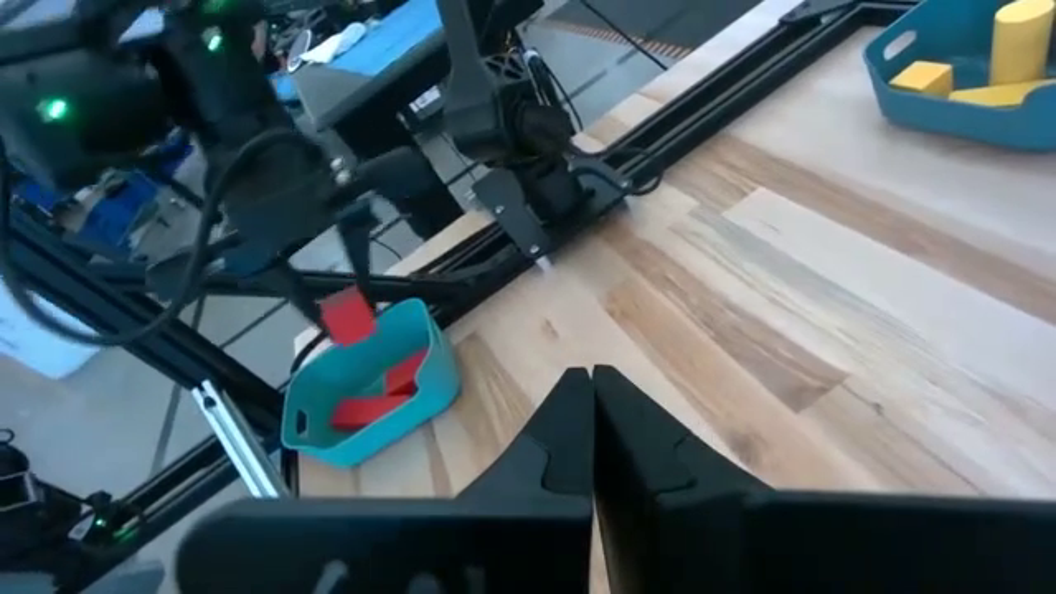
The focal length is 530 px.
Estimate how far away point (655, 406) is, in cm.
8.5
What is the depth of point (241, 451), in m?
0.476
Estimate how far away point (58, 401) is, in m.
3.258
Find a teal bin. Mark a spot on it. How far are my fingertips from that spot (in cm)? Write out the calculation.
Where the fingertips would meet: pixel (586, 390), depth ~ 10.9 cm
Teal bin: pixel (342, 373), depth ~ 53.8 cm
Forward = object depth - fingertip depth = 53.8 - 10.9 = 42.9 cm
Right of the fingertips ~ -20.6 cm
Down from the fingertips ~ 5.6 cm
Distance = sqrt(forward**2 + right**2 + down**2) = sqrt(42.9**2 + (-20.6)**2 + 5.6**2) = 47.9 cm
